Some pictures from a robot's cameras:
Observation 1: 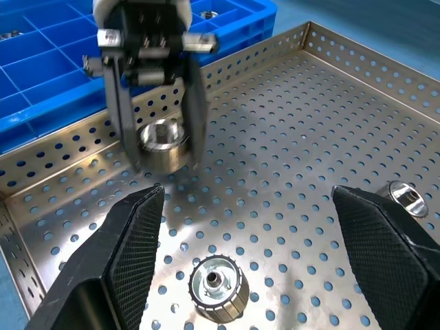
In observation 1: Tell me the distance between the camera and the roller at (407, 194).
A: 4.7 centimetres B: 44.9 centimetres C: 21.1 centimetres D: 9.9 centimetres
C
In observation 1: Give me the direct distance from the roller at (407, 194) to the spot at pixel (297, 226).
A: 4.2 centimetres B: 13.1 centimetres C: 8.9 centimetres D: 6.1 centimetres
C
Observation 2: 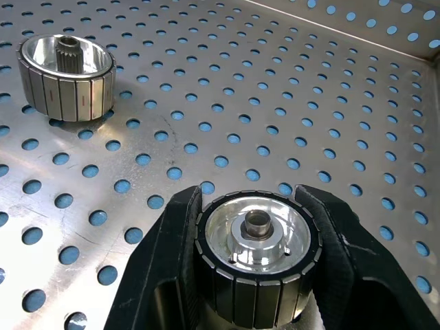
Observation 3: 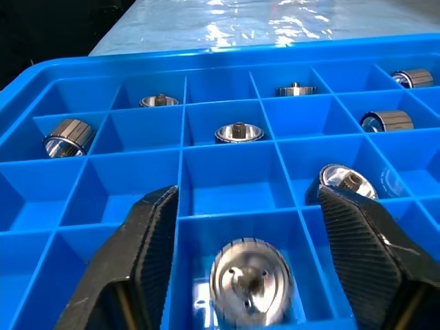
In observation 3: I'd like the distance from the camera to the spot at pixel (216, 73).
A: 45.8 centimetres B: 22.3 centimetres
B
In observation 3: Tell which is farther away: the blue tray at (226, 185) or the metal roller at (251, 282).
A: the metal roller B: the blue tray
B
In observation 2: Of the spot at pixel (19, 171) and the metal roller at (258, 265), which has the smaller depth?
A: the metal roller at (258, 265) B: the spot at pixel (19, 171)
A
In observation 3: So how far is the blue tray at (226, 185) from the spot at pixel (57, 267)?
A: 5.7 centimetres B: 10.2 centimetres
B
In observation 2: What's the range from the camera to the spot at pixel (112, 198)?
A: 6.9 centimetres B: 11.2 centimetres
B
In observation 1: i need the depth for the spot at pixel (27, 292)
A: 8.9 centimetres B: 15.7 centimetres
B
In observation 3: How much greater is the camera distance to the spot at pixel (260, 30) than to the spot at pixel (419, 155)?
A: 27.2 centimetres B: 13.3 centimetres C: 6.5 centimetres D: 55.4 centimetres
A
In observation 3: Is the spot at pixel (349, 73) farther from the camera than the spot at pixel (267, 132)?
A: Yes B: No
A
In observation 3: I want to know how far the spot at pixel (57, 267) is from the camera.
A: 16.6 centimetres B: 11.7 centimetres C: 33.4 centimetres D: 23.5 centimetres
B
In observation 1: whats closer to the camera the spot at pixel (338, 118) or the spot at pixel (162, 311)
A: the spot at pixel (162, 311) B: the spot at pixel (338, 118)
A
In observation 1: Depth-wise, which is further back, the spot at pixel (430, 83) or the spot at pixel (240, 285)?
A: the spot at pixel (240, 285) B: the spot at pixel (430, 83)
B
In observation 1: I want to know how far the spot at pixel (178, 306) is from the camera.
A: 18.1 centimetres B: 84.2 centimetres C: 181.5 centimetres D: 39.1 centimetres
A
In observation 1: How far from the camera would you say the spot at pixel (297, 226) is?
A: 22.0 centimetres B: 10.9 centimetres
A
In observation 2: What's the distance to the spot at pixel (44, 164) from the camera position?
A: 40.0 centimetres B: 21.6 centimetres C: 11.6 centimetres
C
